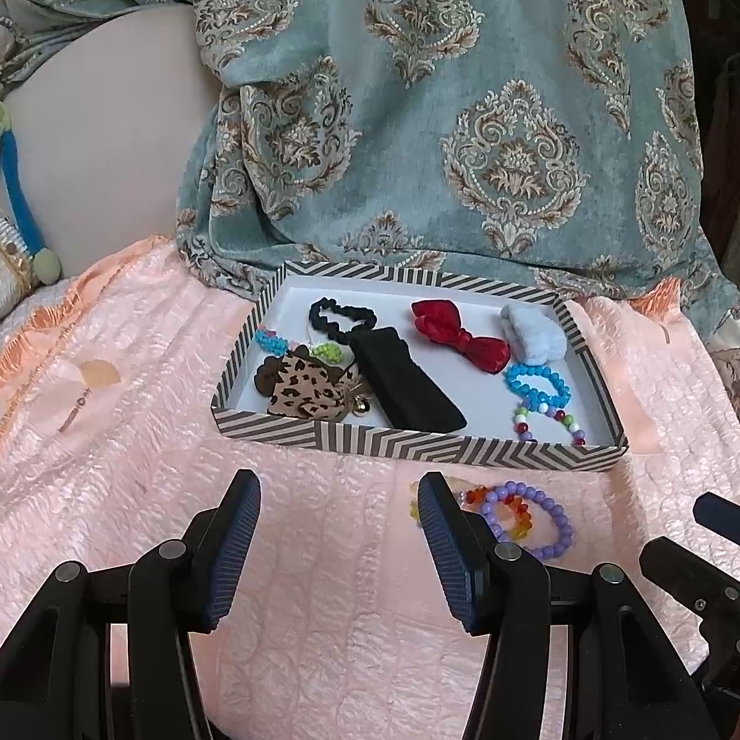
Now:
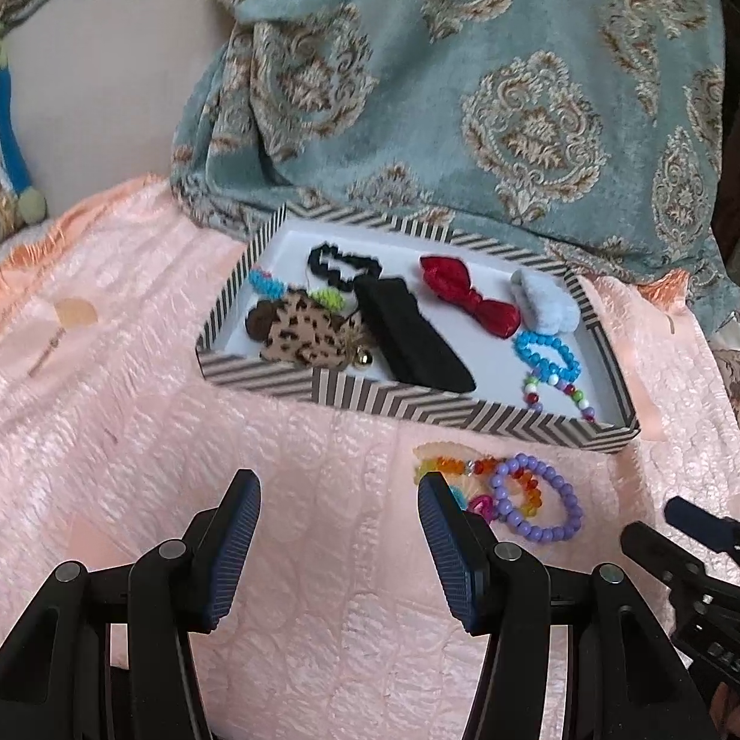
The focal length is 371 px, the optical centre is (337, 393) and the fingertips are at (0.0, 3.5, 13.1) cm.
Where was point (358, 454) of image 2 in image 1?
[359, 492]
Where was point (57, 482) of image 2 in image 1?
[94, 527]
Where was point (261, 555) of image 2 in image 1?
[276, 583]
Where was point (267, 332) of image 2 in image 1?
[272, 390]
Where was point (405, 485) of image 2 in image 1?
[403, 518]
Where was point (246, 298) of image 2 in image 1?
[254, 356]
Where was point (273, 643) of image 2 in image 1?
[288, 659]
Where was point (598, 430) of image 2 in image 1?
[585, 452]
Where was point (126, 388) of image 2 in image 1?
[152, 444]
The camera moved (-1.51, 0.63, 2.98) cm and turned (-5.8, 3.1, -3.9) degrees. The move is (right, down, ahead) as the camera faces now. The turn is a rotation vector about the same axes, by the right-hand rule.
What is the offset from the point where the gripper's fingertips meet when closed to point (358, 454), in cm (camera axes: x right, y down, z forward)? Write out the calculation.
In image 1: (359, 492)
Lens distortion: small
Corrected for the turn = (359, 492) rotated by (5.8, -3.1, 3.9) degrees = (333, 453)
Parallax in x = 333 - 358 = -25 px
Pixels from centre = 333 - 337 = -4 px
Depth = (focal length * move right - pixels from centre * move ahead) / parallax = (371 * (-1.51) - (-4) * 2.98) / (-25) = (-560.21 - (-11.92)) / (-25) = -548.29 / (-25) = 21.9 cm
Right of the camera = (x - centre x) * depth / focal length = (358 - 337) * 21.9 / 371 = 1.2 cm
Down from the camera = (y - centre y) * depth / focal length = (454 - 393) * 21.9 / 371 = 3.6 cm
Offset = (right, down, depth) - fingertips = (1.2, 3.6, 21.9) - (0.0, 3.5, 13.1) = (1.2, 0.1, 8.8) cm
Between the fingers? no
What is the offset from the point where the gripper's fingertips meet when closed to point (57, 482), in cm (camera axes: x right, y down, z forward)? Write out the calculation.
In image 1: (94, 527)
Lens distortion: too large to triangulate
Depth ~ 17.0 cm
Right of the camera ~ -16.7 cm
Down from the camera ~ 5.3 cm
Offset = (right, down, depth) - fingertips = (-16.7, 5.3, 17.0) - (0.0, 3.5, 13.1) = (-16.7, 1.8, 3.9) cm
Between the fingers? no
